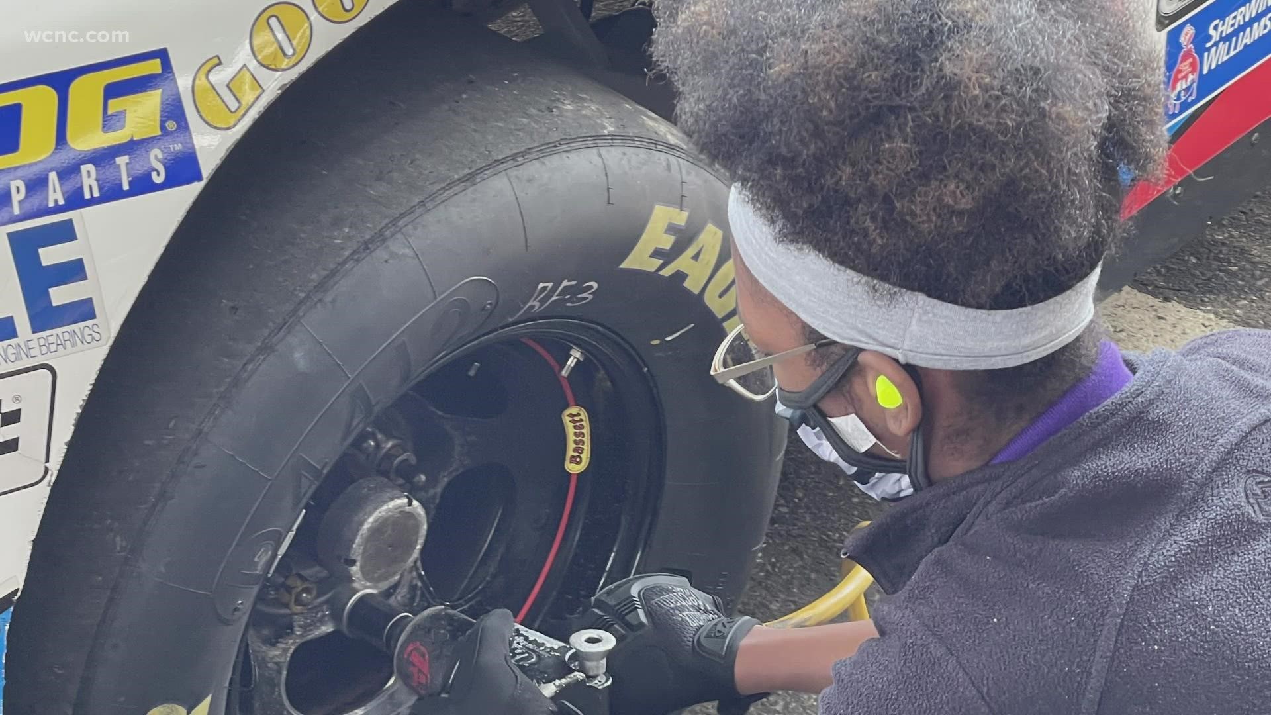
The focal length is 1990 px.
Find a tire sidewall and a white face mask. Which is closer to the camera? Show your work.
Tire sidewall: pixel (394, 341), depth ≈ 128.8 cm
White face mask: pixel (857, 443), depth ≈ 116.4 cm
Comparison: 116.4 < 128.8
Answer: white face mask
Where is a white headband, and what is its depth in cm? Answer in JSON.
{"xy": [904, 308], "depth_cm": 107.8}
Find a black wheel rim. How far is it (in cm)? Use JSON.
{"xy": [473, 512], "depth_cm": 153.4}
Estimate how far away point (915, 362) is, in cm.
109.9
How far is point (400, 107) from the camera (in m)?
1.34
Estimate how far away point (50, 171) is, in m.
1.12
